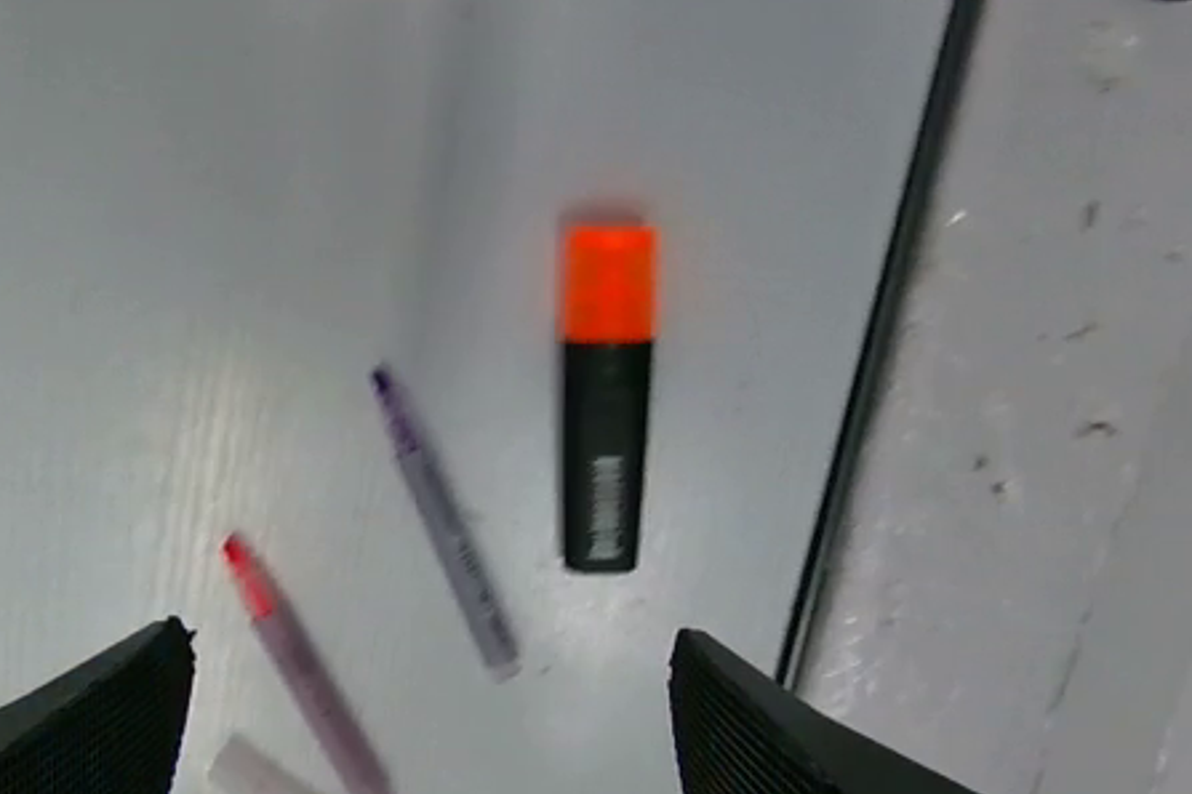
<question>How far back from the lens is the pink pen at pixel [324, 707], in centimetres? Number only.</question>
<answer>35</answer>
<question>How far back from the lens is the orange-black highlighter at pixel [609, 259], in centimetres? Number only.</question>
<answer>30</answer>
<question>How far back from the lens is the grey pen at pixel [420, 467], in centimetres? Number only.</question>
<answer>32</answer>
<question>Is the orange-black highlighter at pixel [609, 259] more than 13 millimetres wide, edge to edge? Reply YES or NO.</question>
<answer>YES</answer>
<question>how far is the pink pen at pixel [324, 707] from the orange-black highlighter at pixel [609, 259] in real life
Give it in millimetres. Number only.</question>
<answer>169</answer>
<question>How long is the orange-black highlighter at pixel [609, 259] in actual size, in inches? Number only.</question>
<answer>4</answer>
